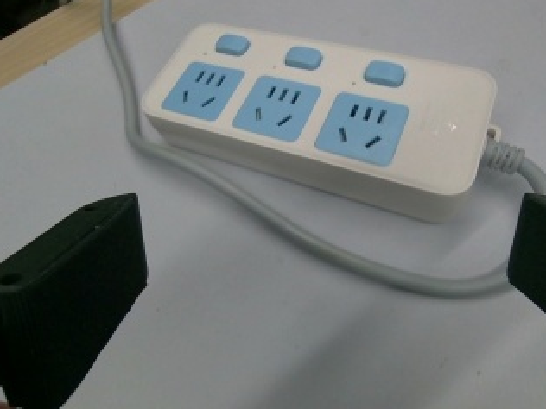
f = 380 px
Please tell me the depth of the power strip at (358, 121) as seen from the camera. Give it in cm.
About 16.8cm.
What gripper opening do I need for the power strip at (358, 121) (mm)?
About 73mm.
